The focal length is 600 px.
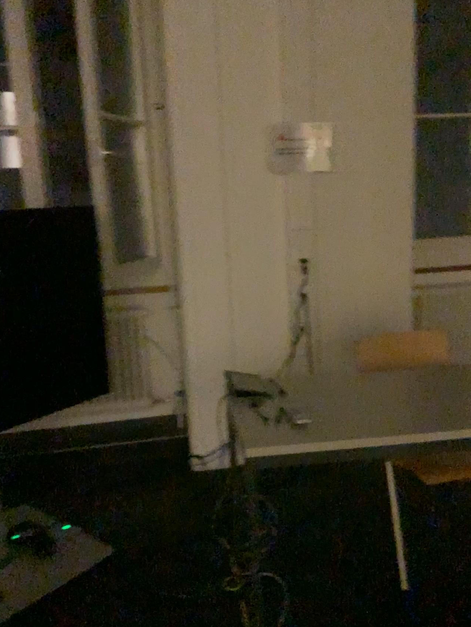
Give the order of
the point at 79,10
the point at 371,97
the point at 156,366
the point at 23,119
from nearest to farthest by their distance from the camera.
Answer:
1. the point at 79,10
2. the point at 371,97
3. the point at 23,119
4. the point at 156,366

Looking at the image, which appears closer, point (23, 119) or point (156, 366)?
point (23, 119)

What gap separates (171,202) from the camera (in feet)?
11.0

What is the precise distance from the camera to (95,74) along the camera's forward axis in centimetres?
285

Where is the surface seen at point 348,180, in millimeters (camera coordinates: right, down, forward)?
(569, -671, 2972)

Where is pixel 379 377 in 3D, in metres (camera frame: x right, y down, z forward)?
(0.54, 0.24, 2.22)

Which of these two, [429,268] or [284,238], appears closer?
[284,238]

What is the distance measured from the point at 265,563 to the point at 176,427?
4.32 feet

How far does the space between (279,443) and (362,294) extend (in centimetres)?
156

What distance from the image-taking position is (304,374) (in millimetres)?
2490

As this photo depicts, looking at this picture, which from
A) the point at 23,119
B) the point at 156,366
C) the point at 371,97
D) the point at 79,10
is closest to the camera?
the point at 79,10

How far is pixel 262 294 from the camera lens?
3.04m

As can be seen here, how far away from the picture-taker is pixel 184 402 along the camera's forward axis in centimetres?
336

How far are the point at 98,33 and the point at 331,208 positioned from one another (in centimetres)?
150

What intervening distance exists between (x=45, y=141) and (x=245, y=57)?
3.83 ft

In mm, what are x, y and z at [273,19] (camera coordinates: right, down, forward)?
(180, -1387, 2770)

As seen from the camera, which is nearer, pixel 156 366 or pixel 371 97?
pixel 371 97

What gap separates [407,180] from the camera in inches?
119

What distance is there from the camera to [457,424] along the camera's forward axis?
1775 millimetres

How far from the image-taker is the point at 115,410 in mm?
3487

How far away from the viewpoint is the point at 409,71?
2.91 meters

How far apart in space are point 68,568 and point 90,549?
0.11 meters

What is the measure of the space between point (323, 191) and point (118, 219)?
42.5 inches
